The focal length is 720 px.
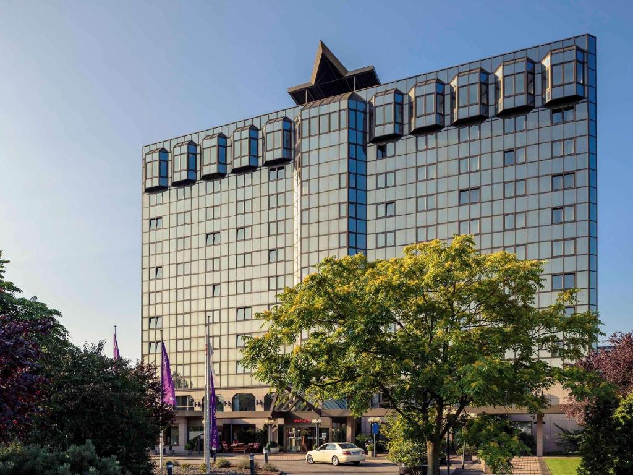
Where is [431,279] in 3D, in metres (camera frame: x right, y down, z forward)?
(4.37, 1.59, 27.30)

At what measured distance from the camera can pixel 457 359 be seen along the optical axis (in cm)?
2541

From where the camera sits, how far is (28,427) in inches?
636

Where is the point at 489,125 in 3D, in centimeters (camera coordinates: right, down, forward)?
(1690, -1087, 6975)

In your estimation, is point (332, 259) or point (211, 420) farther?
point (211, 420)

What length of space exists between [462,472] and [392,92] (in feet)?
144

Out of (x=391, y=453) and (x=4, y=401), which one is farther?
(x=391, y=453)

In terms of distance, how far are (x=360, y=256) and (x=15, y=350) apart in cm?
1832

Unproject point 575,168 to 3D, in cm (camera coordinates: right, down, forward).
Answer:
(2341, -624, 6475)

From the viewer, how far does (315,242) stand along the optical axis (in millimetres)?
76375

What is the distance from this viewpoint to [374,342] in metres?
26.6

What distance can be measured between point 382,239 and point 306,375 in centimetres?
4815

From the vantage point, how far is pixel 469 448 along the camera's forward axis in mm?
28688

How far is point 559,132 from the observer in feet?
216

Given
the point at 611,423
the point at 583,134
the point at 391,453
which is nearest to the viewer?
the point at 611,423

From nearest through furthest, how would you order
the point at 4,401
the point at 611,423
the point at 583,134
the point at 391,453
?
the point at 4,401, the point at 611,423, the point at 391,453, the point at 583,134

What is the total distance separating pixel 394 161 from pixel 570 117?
1794 centimetres

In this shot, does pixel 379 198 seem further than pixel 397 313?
Yes

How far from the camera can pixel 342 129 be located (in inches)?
2997

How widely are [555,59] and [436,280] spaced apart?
4528 cm

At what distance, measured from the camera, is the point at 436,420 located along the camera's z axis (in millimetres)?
28172

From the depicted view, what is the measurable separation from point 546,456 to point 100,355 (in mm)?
38665

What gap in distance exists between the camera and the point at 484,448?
24922 millimetres
